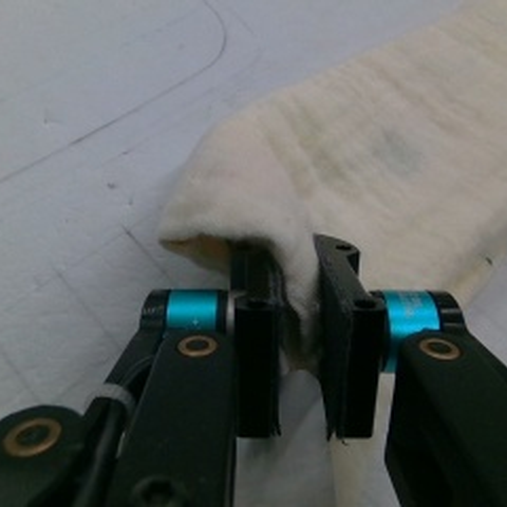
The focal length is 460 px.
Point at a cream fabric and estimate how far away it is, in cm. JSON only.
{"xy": [434, 148], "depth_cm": 13.7}
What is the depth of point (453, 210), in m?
0.117
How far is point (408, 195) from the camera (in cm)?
11.7
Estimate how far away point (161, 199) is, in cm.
12.7
